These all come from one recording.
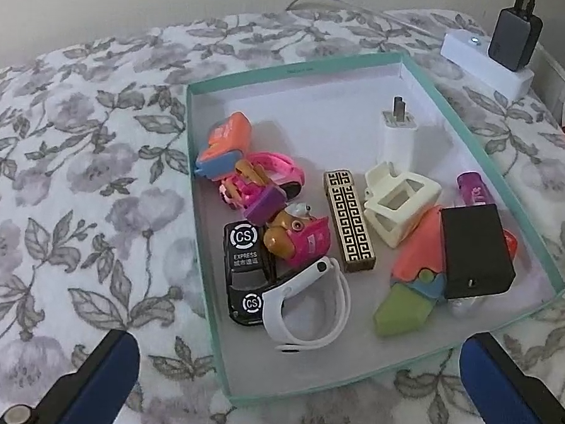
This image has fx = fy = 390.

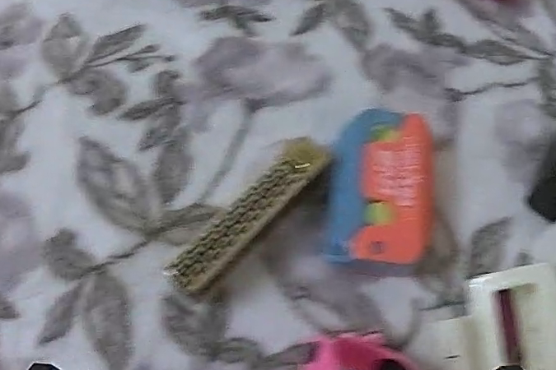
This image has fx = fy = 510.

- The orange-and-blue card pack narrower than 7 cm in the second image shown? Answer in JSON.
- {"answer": true}
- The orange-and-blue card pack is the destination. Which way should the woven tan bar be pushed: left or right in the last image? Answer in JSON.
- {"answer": "right"}
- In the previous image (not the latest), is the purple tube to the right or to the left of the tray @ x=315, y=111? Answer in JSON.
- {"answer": "right"}
